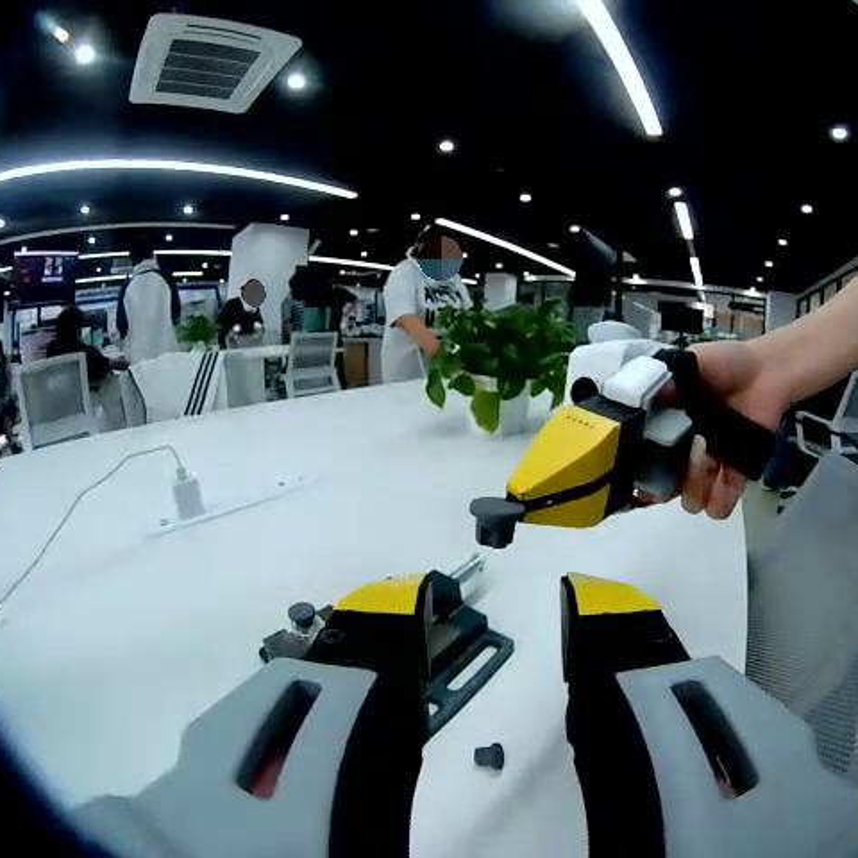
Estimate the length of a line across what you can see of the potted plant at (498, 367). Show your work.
Real size ~ 26.1 cm
Endpoints: (488, 431), (509, 306)
Size in pixels = sqrt((509 - 488)**2 + (431 - 306)**2) = 127 px
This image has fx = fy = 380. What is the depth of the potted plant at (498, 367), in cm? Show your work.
Distance = focal length * real size / size in pixels = 380 * 26.1 / 127 = 78.1 cm
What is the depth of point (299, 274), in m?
3.367
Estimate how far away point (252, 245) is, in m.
4.149
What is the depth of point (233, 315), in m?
2.865
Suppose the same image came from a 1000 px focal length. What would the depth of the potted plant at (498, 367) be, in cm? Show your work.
Distance = focal length * real size / size in pixels = 1000 * 26.1 / 127 = 205.5 cm
